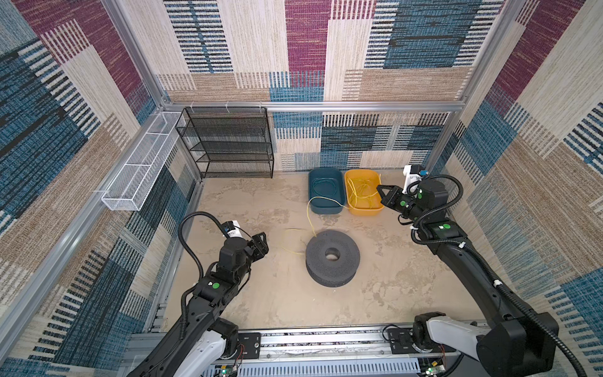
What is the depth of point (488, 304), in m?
0.45
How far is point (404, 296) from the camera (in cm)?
84.7
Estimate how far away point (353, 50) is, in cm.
83.1
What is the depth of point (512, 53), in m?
0.77
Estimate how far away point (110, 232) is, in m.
0.70
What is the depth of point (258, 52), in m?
0.83
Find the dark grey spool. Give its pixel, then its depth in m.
(333, 257), 0.926 m
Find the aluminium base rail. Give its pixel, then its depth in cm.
(343, 351), 73.3 cm
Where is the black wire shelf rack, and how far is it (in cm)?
(221, 142), 112.2 cm
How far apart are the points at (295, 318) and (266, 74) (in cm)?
87.2
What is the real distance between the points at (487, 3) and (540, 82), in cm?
30.7
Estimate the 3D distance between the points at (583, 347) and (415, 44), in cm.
97.2
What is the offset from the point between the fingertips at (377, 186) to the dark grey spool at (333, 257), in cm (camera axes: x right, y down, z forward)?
-13.0, 27.0, 14.0
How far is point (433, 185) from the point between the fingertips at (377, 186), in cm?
20.7
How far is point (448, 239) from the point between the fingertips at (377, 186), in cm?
29.2
